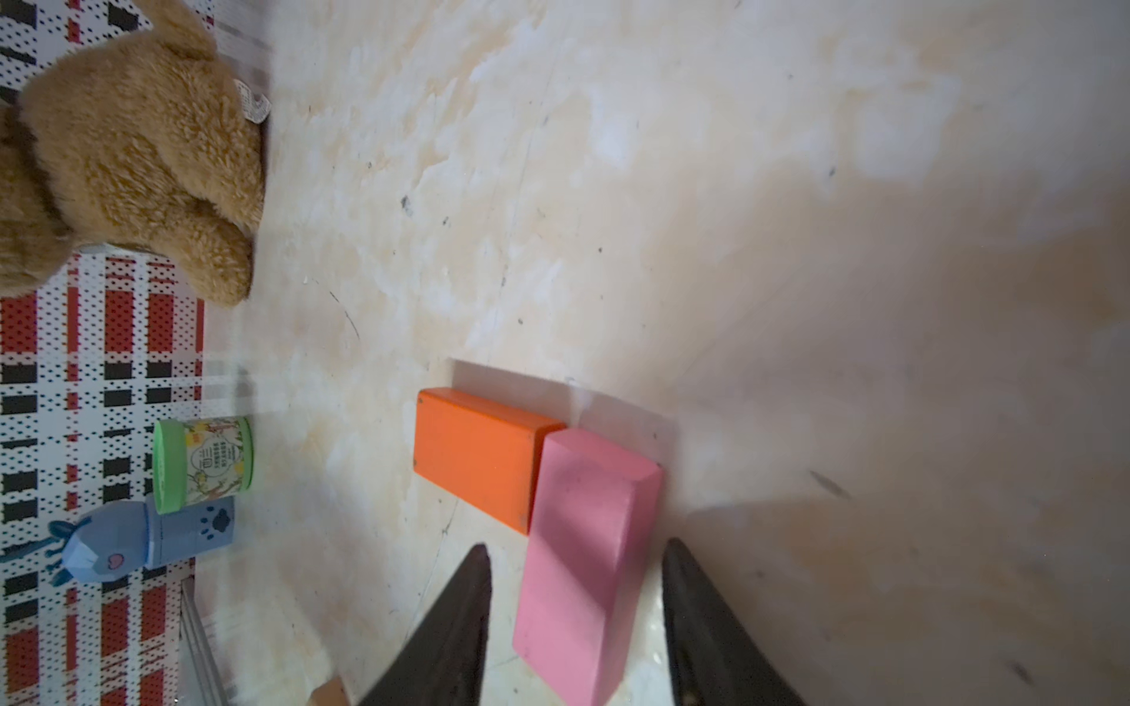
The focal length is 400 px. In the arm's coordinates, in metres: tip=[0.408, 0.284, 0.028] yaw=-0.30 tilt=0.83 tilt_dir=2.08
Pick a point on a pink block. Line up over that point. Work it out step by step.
Pink block: pixel (598, 483)
Going straight down, the gripper lands at: (574, 570)
Gap right in the image ≈ 0.008 m
Gap up in the image ≈ 0.021 m
Image right, in the arm's axes = (cos(yaw), sin(yaw)) = (cos(-0.30), sin(-0.30)) = (0.955, -0.296)
Image up, in the arm's axes = (-sin(yaw), cos(yaw)) = (0.296, 0.955)
Move = gap right × image right + gap up × image up = 0.008 × (0.955, -0.296) + 0.021 × (0.296, 0.955) = (0.014, 0.018) m
Target = tip + move = (0.408, 0.284) + (0.014, 0.018) = (0.422, 0.302) m
Distance to move = √(0.014² + 0.018²) = 0.023 m
Lined up to begin with (within 0.02 m)? 0.023 ≥ 0.02, so no
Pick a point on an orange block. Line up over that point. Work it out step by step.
Orange block: pixel (480, 439)
Going straight down, the gripper lands at: (574, 570)
Gap right in the image ≈ -0.036 m
Gap up in the image ≈ 0.026 m
Image right, in the arm's axes = (cos(yaw), sin(yaw)) = (cos(-0.30), sin(-0.30)) = (0.955, -0.296)
Image up, in the arm's axes = (-sin(yaw), cos(yaw)) = (0.296, 0.955)
Move = gap right × image right + gap up × image up = -0.036 × (0.955, -0.296) + 0.026 × (0.296, 0.955) = (-0.027, 0.035) m
Target = tip + move = (0.408, 0.284) + (-0.027, 0.035) = (0.381, 0.319) m
Distance to move = √((-0.027)² + 0.035²) = 0.044 m
Lined up to begin with (within 0.02 m)? 0.044 ≥ 0.02, so no
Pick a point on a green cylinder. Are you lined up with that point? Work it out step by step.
Green cylinder: pixel (202, 449)
Going straight down, the gripper lands at: (574, 570)
Gap right in the image ≈ -0.354 m
Gap up in the image ≈ -0.011 m (measured in the arm's xy plane; from this camera angle, the point appears above the landing spot)
Image right, in the arm's axes = (cos(yaw), sin(yaw)) = (cos(-0.30), sin(-0.30)) = (0.955, -0.296)
Image up, in the arm's axes = (-sin(yaw), cos(yaw)) = (0.296, 0.955)
Move = gap right × image right + gap up × image up = -0.354 × (0.955, -0.296) + (-0.011) × (0.296, 0.955) = (-0.341, 0.094) m
Target = tip + move = (0.408, 0.284) + (-0.341, 0.094) = (0.067, 0.378) m
Distance to move = √((-0.341)² + 0.094²) = 0.354 m
Lined up (within 0.02 m)? 0.354 ≥ 0.02, so no
